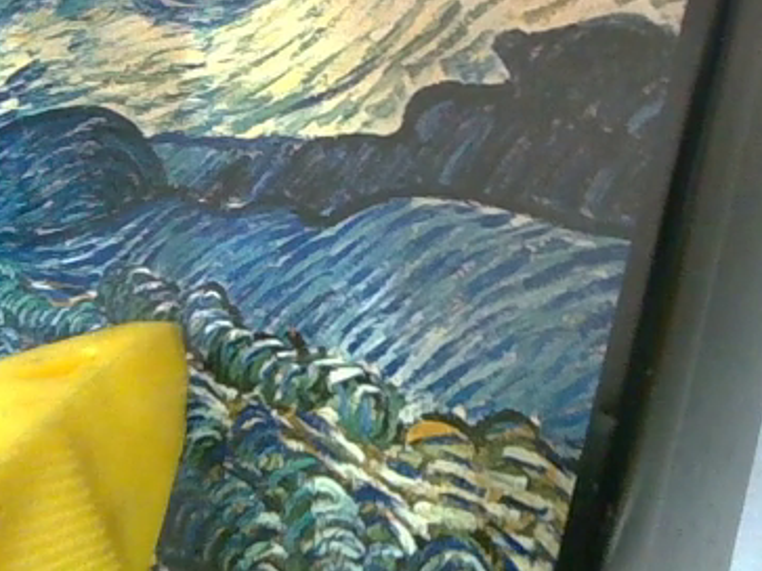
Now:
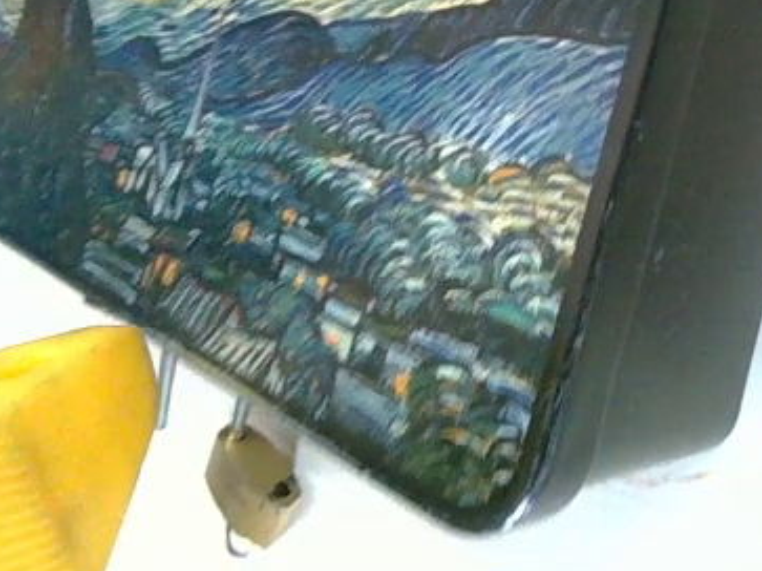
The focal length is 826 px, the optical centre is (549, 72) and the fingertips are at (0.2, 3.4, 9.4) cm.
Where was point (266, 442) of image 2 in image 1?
out of view
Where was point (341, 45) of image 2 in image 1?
[172, 173]
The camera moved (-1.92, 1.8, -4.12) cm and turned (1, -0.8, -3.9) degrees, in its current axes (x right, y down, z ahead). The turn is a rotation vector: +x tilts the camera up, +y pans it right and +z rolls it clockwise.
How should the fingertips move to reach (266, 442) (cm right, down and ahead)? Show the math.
In image 1: out of view, so can't triangulate
Depth ≈ 23.9 cm
Right of the camera = (x − centre x) × depth / focal length = (266 − 549) × 23.9 / 826 = -8.2 cm
Down from the camera = (y − centre y) × depth / focal length = (442 − 72) × 23.9 / 826 = 10.7 cm
Offset = (right, down, depth) − fingertips = (-8.2, 10.7, 23.9) − (0.2, 3.4, 9.4) = (-8.4, 7.3, 14.5) cm
Between the fingers? no
